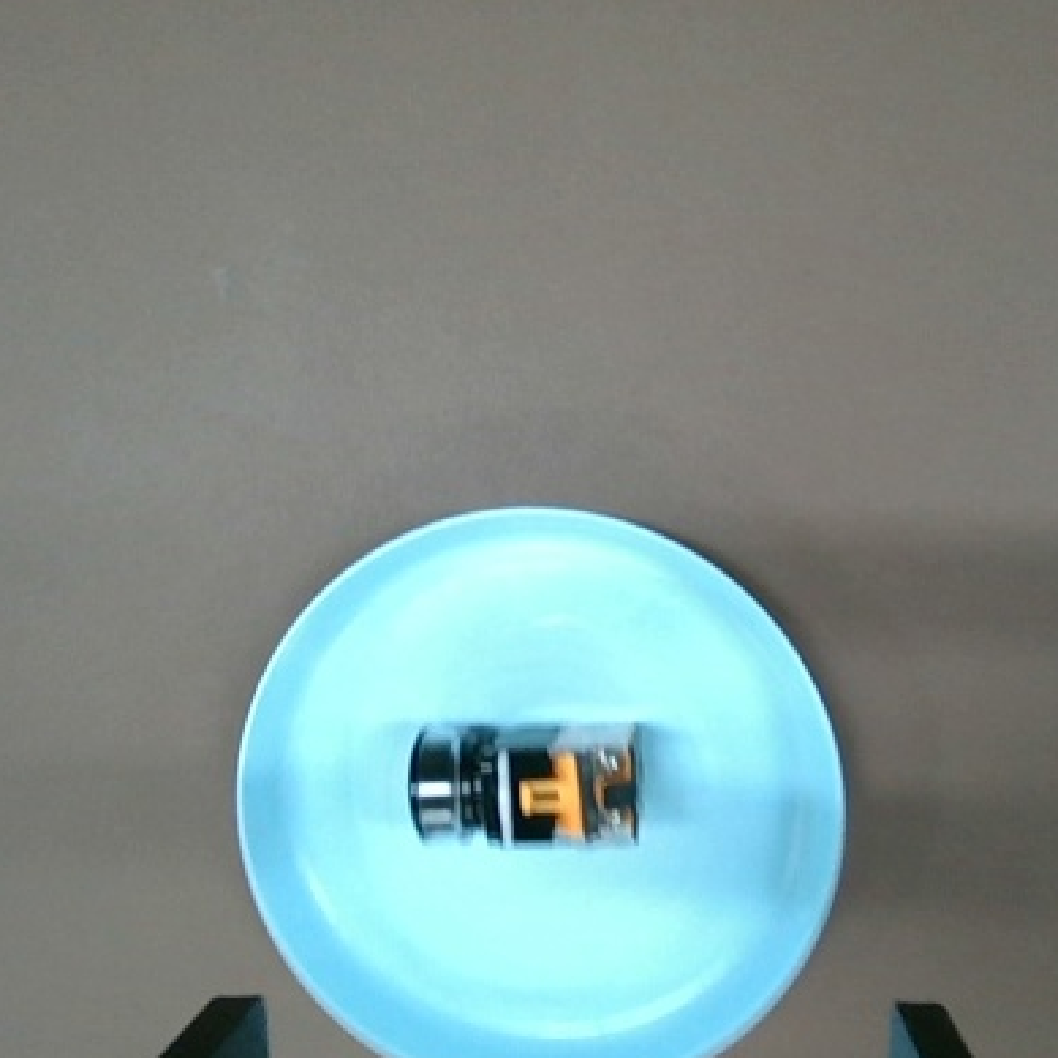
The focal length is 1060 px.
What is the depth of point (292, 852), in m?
0.34
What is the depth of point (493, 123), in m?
0.31
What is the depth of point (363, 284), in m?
0.32
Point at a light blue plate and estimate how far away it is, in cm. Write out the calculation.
Pixel: (548, 975)
Edges: (237, 806), (841, 806)
Size in the image = 841 - 237 = 604 px
Physical size ≈ 18.5 cm
Distance from the camera = focal length × physical size / size in the image = 1060 × 18.5 / 604 = 32.5 cm
